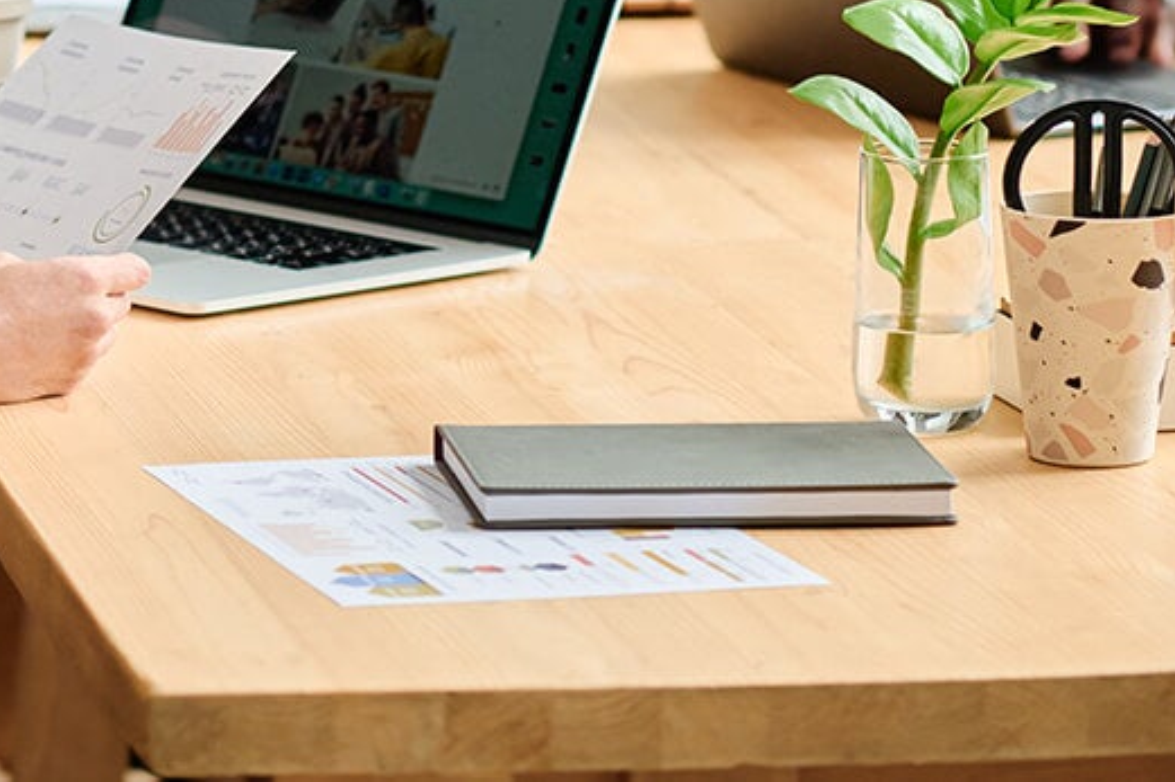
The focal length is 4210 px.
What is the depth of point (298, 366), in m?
1.979
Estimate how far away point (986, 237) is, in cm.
189.1
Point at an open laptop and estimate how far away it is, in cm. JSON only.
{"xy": [382, 48], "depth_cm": 222.1}
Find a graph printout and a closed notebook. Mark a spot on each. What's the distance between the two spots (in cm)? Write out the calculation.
Graph printout: at (445, 546), depth ≈ 175.2 cm
Closed notebook: at (693, 472), depth ≈ 178.9 cm
Difference in the image plane ≈ 11.1 cm
Depth difference = 178.9 - 175.2 = 3.7 cm
Distance = sqrt(difference in the image plane^2 + depth difference^2) = sqrt(11.1^2 + 3.7^2) = 11.7 cm
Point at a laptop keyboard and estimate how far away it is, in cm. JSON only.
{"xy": [264, 237], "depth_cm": 217.8}
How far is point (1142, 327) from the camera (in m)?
1.833
